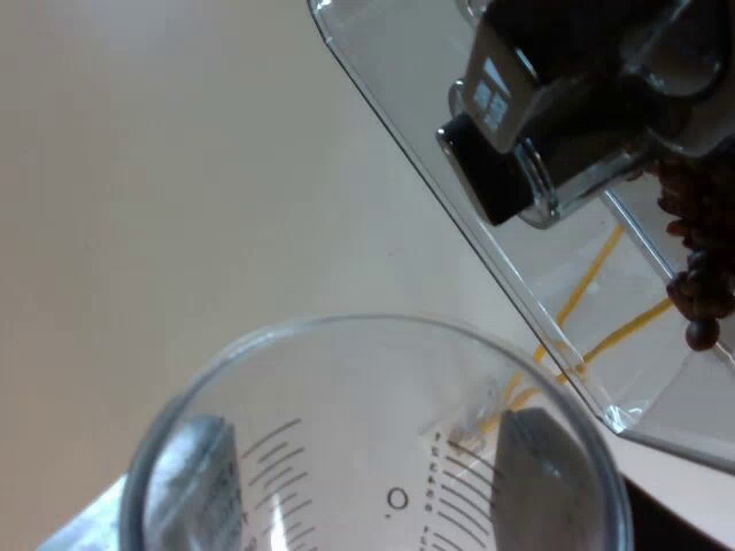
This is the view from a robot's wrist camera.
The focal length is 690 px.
Query: Give me the range from the camera to the surface at <497, 214>.
Result: 102 mm
Query: So how far away from us is the surface at <278, 204> in this picture?
Result: 700 mm
Query: What depth does the camera see the surface at <84, 215> at?
Result: 662 mm
Query: Estimate the distance from the camera to the surface at <136, 237>.
Result: 673 mm
Query: What distance is the surface at <371, 240> from the camera at?
Result: 717 mm
